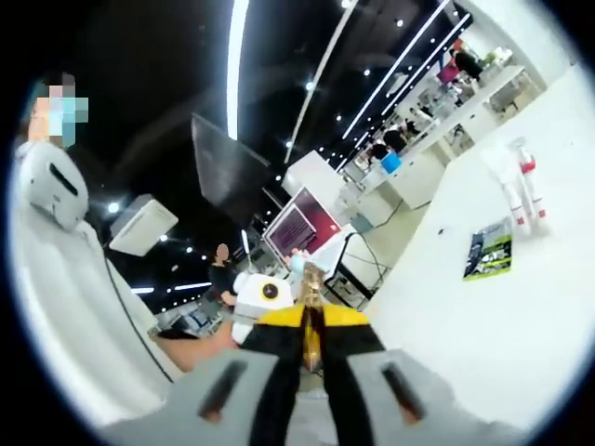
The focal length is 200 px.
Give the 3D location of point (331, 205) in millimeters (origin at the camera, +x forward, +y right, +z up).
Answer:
(4725, 509, 294)

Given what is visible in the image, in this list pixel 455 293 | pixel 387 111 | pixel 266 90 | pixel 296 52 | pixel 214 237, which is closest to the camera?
pixel 455 293

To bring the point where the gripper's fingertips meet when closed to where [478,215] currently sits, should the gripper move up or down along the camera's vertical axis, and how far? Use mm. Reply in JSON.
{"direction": "up", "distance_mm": 63}

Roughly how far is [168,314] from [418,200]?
6.62 meters

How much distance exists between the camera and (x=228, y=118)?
6.276 feet

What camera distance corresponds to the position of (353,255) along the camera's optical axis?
211.0 cm

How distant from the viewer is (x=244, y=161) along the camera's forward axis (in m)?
0.58

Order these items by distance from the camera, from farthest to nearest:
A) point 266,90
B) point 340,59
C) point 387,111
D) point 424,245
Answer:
point 387,111 → point 340,59 → point 266,90 → point 424,245

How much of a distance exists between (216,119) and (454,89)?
4984 millimetres

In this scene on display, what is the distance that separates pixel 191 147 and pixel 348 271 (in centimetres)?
246.9

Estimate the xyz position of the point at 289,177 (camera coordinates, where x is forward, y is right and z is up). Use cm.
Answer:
(501.4, -54.8, 104.7)

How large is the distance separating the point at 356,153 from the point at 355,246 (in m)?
4.02

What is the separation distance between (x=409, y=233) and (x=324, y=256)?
223.7 cm

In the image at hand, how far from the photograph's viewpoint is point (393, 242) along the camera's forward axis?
2.69 meters

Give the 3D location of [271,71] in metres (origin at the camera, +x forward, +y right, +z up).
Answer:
(2.048, -0.536, 1.990)

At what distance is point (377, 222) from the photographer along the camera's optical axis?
3.89 meters

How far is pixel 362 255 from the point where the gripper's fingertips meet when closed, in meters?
2.15

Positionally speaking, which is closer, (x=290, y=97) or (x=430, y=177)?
(x=430, y=177)

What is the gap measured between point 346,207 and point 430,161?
8.066 feet

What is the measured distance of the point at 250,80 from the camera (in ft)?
6.51

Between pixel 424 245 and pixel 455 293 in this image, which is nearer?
pixel 455 293

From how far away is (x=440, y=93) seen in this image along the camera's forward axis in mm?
3416

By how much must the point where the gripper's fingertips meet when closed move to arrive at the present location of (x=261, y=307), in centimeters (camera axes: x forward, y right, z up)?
(9.0, -7.2, -5.5)

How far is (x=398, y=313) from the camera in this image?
0.40 metres

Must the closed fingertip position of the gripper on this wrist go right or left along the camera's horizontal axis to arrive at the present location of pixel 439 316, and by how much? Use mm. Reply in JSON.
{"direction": "right", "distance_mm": 238}

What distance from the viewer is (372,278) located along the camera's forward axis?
6.976 feet

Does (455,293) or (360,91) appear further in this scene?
(360,91)
